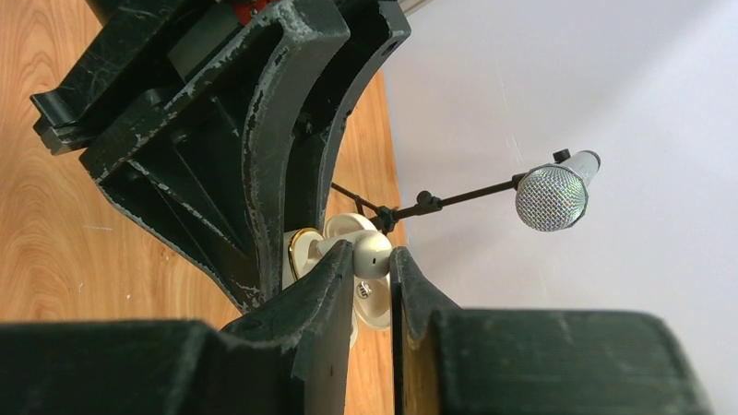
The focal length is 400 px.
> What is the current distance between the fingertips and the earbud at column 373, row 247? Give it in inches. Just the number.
0.3
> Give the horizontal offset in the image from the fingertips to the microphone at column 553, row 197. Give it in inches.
right 4.6
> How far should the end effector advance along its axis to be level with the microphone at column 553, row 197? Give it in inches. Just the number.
3.6
